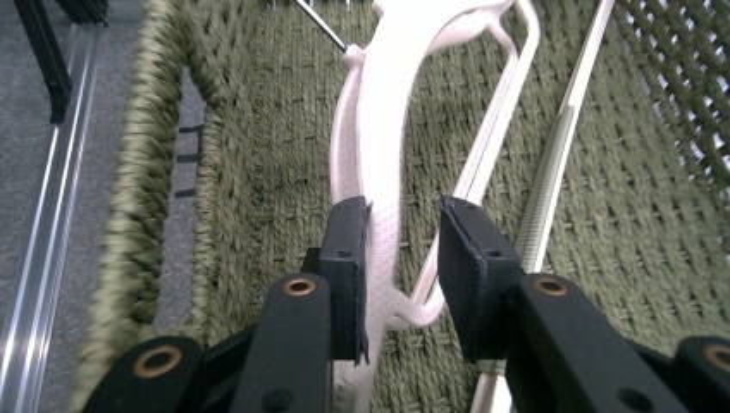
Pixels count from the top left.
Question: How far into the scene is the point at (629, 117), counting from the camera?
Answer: 8.9 in.

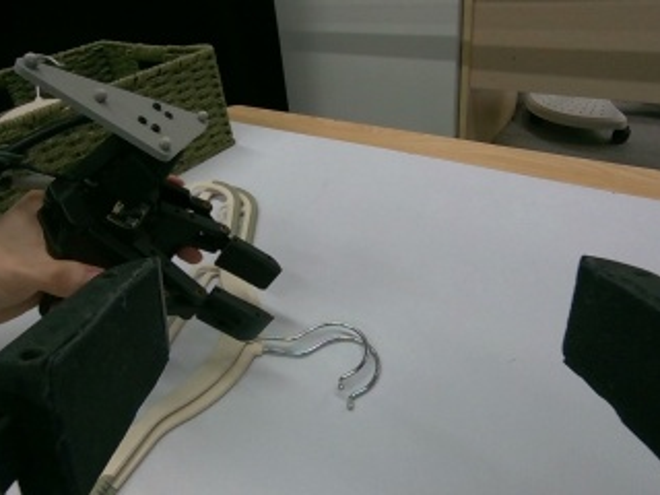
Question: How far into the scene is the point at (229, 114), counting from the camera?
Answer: 27.5 in.

